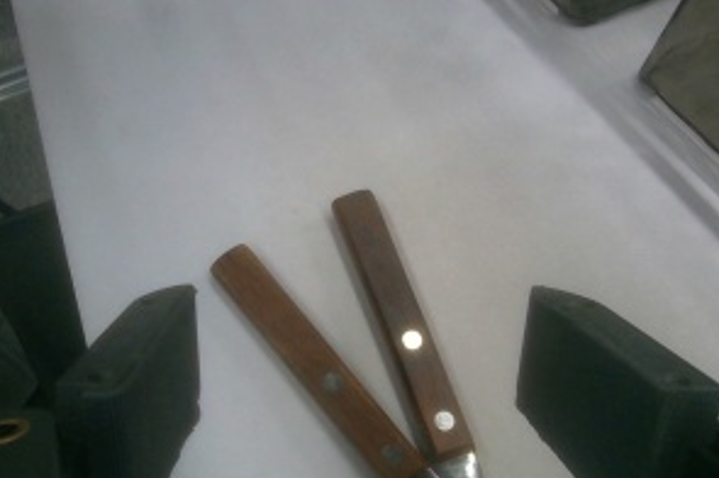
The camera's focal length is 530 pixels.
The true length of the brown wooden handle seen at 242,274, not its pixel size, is 9.5 cm.
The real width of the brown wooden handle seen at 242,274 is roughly 1.5 cm.
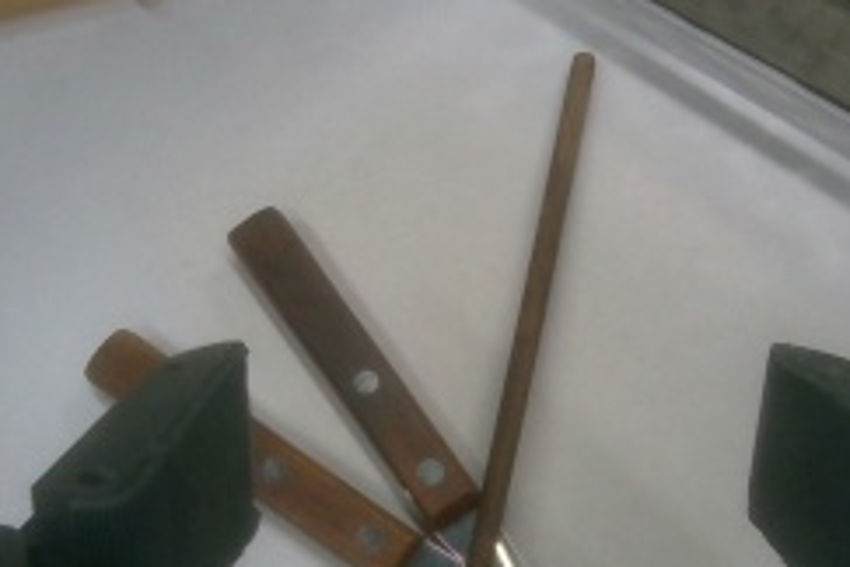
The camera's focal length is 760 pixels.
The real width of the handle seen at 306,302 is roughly 1.3 cm.
